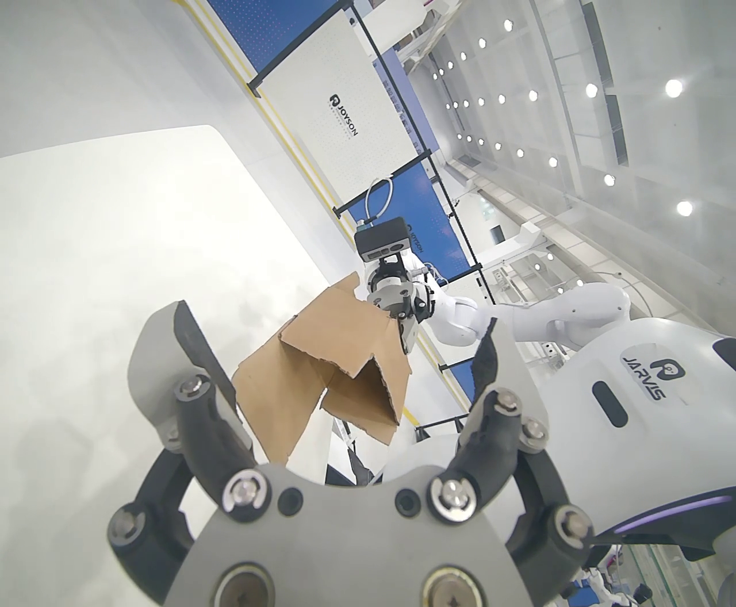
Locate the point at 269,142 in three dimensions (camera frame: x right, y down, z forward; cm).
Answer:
(-73.1, -149.2, 240.8)

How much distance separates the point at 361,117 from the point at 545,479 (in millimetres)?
3165

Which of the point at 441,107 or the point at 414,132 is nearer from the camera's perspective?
the point at 414,132

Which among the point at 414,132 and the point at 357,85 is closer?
the point at 357,85

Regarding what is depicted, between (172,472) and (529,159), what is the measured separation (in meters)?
7.231

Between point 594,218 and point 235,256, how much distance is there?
621.7 centimetres

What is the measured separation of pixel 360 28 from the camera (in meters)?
2.418

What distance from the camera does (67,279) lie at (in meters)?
0.259

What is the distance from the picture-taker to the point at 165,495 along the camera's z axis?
2.56 inches

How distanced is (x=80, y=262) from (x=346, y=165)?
3.012m

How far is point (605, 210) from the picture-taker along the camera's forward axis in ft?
14.661

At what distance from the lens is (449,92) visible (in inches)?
227.18

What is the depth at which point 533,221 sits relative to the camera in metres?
5.545

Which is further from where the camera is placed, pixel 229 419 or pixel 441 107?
pixel 441 107

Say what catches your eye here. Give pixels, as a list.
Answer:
- carton [338,368]

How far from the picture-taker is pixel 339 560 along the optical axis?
0.161 ft

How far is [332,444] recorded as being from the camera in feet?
3.031

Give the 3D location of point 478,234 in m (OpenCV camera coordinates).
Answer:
(2.758, -1.621, 5.896)
